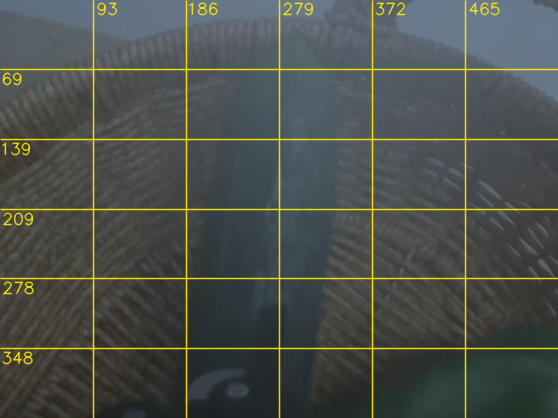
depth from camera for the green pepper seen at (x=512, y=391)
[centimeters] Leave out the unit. 21.8
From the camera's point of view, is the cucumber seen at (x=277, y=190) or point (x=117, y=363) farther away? point (x=117, y=363)
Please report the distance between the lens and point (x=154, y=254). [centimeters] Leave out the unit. 29.2
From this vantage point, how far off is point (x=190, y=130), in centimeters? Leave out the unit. 28.8
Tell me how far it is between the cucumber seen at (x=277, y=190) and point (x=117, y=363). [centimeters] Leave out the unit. 11.0
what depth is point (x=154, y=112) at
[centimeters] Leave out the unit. 28.3
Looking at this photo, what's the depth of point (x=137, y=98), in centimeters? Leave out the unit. 27.8
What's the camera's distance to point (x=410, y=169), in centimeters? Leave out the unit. 29.1
